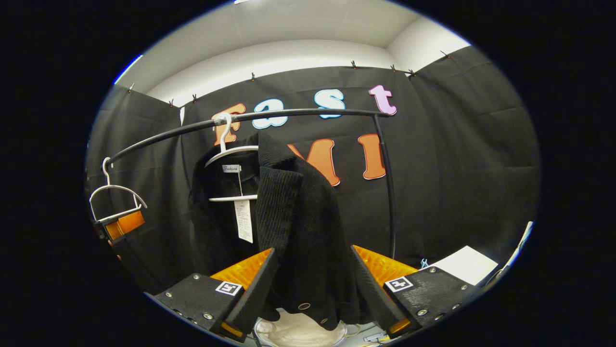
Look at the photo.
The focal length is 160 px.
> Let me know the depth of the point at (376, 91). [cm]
101.7 cm.
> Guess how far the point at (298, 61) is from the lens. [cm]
107.8 cm.
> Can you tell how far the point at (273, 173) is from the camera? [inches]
6.7 in.
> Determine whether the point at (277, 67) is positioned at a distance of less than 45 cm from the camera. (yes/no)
No.
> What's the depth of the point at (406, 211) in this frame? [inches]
38.0 in.
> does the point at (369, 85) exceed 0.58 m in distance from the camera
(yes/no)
Yes.
